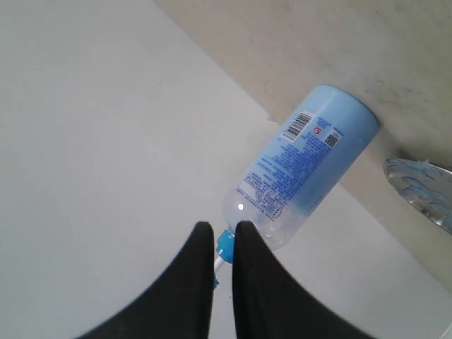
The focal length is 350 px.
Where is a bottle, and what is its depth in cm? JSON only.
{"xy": [311, 159], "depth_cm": 35.7}
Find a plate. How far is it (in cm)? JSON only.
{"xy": [423, 188], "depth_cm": 43.7}
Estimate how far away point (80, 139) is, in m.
0.59
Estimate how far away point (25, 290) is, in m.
0.59
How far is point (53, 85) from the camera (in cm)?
56.3
